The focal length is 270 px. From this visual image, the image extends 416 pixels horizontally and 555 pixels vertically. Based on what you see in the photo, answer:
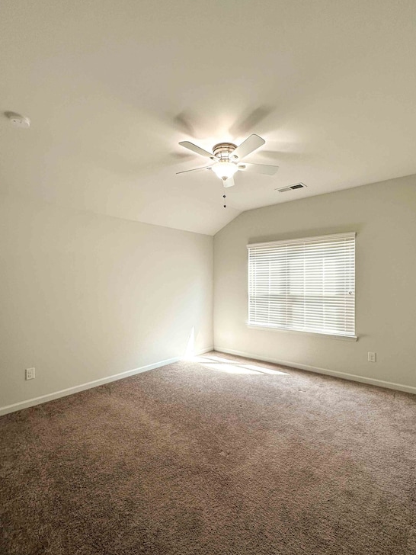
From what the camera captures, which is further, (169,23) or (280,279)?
(280,279)

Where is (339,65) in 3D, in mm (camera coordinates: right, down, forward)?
(794, -1271, 1604)

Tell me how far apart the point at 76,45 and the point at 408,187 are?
3666 millimetres

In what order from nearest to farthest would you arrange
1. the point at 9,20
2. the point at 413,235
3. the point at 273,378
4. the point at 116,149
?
1. the point at 9,20
2. the point at 116,149
3. the point at 413,235
4. the point at 273,378

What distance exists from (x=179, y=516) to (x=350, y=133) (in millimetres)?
3170

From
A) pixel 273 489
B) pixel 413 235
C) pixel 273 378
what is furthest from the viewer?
pixel 273 378

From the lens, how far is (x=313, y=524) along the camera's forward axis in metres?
1.47

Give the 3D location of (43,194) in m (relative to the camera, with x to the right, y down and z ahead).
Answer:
(-1.89, -0.96, 3.20)

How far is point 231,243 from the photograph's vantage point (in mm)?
5157

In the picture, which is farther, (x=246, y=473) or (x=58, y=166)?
(x=58, y=166)

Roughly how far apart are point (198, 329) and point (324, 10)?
4553 millimetres

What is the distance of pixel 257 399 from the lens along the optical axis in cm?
315

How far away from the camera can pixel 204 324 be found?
17.3ft

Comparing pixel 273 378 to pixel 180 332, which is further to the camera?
pixel 180 332

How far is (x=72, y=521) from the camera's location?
1559 mm

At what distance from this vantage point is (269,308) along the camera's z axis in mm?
4619

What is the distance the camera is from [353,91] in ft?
5.97

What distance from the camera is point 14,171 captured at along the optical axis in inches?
111

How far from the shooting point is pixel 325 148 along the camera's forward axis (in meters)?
2.63

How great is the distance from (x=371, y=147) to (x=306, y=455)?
2.89m

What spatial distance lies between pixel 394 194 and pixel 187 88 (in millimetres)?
2978

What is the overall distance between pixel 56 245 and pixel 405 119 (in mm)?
3795

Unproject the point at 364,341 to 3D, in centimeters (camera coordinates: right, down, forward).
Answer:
(217, 88, 356)
